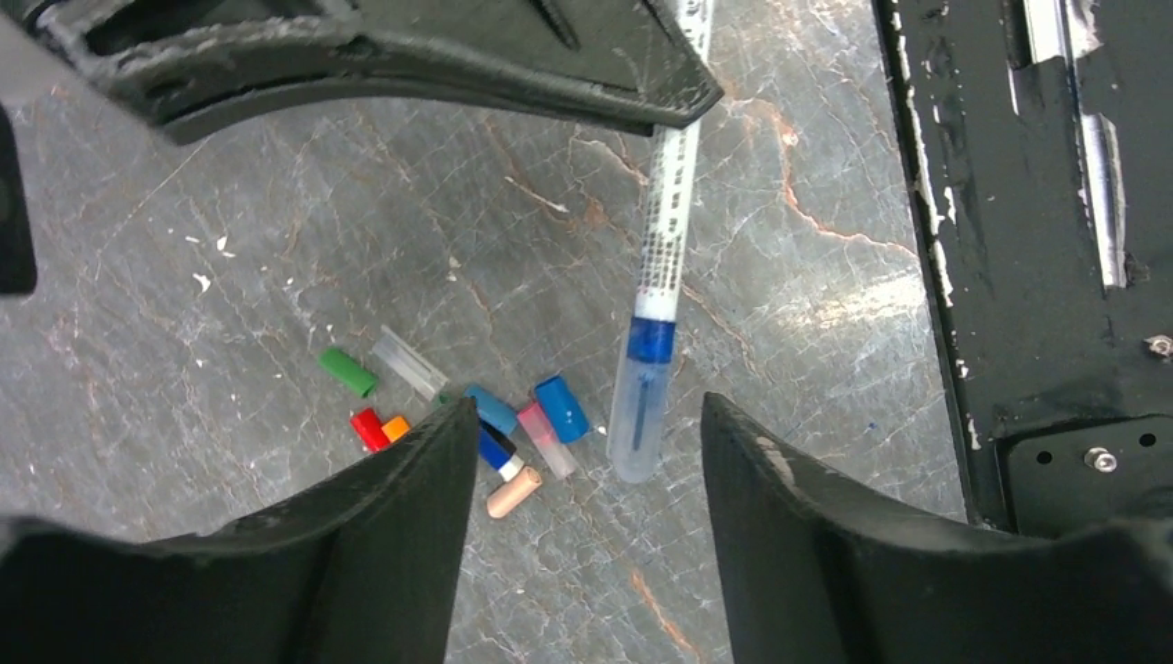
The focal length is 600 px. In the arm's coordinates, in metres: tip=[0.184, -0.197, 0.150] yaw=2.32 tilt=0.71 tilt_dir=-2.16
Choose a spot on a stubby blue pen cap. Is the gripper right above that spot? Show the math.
Stubby blue pen cap: pixel (559, 404)
Where the gripper would land: (648, 315)
Gap right in the picture ≈ -0.041 m
Gap up in the picture ≈ -0.043 m
Picture right, in the arm's axes = (cos(yaw), sin(yaw)) = (cos(2.32), sin(2.32)) = (-0.681, 0.732)
Picture up, in the arm's axes = (-sin(yaw), cos(yaw)) = (-0.732, -0.681)
Move = gap right × picture right + gap up × picture up = -0.041 × (-0.681, 0.732) + (-0.043) × (-0.732, -0.681) = (0.059, -0.001) m
Target = tip + move = (0.184, -0.197) + (0.059, -0.001) = (0.243, -0.198) m
Length of the move = √(0.059² + (-0.001)²) = 0.059 m
Lined up (within 0.02 m)? 0.059 ≥ 0.02, so no
